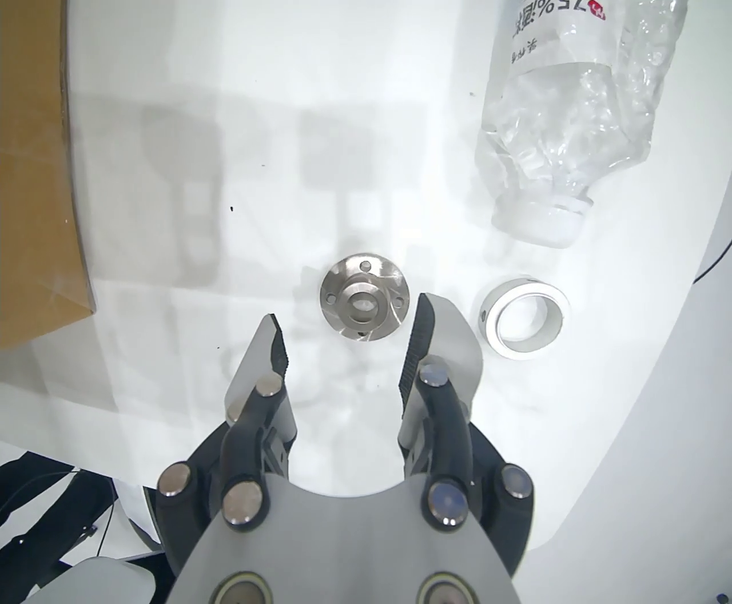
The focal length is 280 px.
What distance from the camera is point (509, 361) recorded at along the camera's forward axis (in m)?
0.187

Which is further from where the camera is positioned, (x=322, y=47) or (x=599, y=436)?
(x=599, y=436)

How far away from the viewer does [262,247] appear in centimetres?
18.1

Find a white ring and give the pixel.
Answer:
(525, 325)

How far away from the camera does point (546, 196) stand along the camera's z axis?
0.118 meters

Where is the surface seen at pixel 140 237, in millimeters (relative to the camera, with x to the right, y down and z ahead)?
(-152, -45, 186)

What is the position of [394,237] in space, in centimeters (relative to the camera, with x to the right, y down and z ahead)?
(2.1, -3.8, 17.0)

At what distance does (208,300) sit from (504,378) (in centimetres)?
21.5

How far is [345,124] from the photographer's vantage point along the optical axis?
0.502 ft

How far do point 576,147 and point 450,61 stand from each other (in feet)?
0.265

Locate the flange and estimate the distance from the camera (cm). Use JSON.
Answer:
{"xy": [364, 305], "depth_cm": 17.8}

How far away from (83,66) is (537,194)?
0.278 meters

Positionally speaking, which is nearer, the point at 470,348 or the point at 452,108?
the point at 470,348

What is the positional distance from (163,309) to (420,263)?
7.38 inches

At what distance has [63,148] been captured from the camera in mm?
162

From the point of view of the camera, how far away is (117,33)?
0.478ft

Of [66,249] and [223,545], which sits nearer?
[223,545]

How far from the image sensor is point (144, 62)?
5.93 inches

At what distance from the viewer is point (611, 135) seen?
0.107 m
